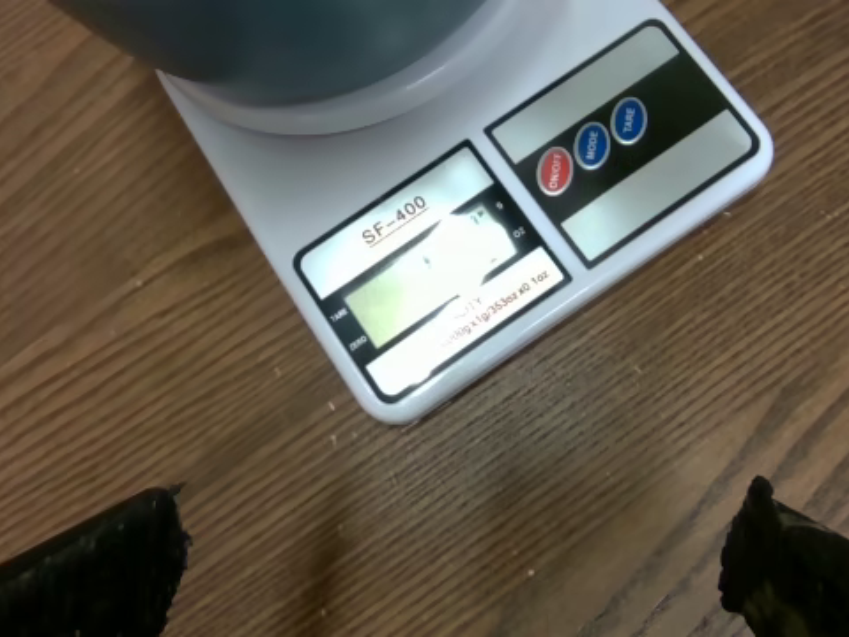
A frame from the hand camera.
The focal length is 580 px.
finger alignment to the scale at (437,266) (mm): 8 to the left, then 9 up
